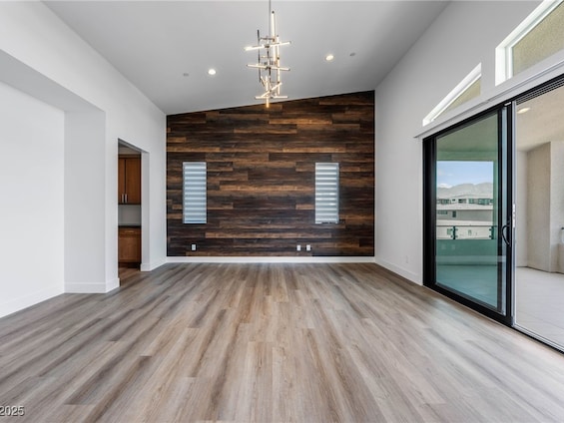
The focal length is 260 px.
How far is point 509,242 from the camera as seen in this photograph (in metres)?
2.61

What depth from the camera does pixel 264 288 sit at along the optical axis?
3954 millimetres

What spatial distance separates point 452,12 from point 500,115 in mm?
1633

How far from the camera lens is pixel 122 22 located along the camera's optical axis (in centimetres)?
313

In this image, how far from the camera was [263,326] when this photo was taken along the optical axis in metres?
2.64

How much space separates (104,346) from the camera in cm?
229

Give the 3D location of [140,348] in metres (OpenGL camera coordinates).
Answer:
(-1.21, -1.17, -2.24)

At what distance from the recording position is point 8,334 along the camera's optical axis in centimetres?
252

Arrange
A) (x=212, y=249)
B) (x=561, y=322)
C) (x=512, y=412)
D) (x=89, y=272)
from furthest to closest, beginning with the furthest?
(x=212, y=249) → (x=89, y=272) → (x=561, y=322) → (x=512, y=412)

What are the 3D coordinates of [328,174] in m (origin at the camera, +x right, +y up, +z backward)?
(1.08, 0.86, -5.89)

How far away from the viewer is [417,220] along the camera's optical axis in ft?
13.7

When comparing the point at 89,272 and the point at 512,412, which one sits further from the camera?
the point at 89,272

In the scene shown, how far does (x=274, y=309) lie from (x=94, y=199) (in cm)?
304

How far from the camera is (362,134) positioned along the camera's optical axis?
19.2 feet

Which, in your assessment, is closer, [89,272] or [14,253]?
[14,253]

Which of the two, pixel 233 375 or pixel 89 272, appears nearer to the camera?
pixel 233 375

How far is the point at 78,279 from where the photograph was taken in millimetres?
3836

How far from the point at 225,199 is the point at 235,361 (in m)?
4.24

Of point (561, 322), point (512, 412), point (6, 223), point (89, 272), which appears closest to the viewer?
point (512, 412)

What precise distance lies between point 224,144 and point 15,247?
3852 millimetres

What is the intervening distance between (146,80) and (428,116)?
4.66 meters

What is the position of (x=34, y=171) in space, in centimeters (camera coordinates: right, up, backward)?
(-314, 51, -335)

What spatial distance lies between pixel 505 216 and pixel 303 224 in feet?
12.2
